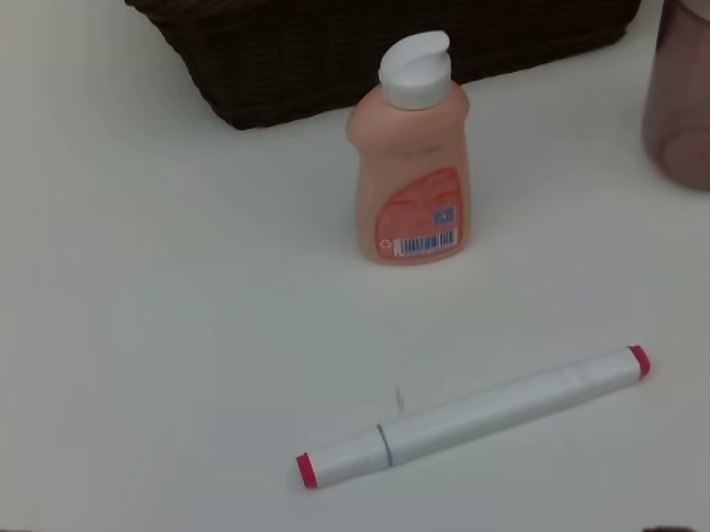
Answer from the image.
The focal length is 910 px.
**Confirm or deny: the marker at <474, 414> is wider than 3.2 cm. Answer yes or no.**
No

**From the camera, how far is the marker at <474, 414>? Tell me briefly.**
The marker at <474, 414> has a depth from the camera of 38.4 cm.

